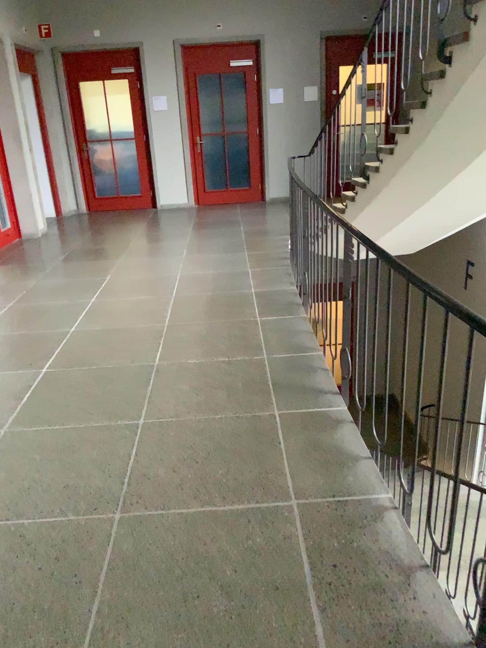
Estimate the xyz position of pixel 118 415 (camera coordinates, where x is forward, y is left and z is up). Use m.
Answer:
(2.78, 0.64, -0.51)

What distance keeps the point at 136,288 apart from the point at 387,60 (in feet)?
8.96

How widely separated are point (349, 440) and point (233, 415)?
61cm

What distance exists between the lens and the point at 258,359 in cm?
335

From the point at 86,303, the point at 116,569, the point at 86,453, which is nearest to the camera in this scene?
the point at 116,569

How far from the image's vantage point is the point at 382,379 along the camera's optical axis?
7.27 feet

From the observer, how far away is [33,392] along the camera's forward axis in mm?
3061

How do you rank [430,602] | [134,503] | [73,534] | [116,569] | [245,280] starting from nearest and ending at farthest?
[430,602]
[116,569]
[73,534]
[134,503]
[245,280]

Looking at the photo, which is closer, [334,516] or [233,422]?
[334,516]

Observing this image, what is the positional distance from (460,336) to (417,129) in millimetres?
2471

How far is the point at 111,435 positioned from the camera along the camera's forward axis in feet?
8.54

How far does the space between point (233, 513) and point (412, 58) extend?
2.97 metres

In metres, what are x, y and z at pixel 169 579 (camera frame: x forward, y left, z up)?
(1.78, 0.24, -0.87)

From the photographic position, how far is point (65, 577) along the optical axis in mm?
1808

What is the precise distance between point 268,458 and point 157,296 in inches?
97.8

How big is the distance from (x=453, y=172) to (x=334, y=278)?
5.03 ft

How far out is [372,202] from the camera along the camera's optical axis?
4688 millimetres

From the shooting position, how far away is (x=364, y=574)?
5.77ft

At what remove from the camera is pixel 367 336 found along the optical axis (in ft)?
7.78

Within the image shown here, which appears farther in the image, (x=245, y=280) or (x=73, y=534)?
(x=245, y=280)

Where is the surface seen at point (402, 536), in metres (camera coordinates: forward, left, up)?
(1.91, -0.57, -0.78)

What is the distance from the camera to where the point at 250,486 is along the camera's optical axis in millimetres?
2215

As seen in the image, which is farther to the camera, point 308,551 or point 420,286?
point 308,551
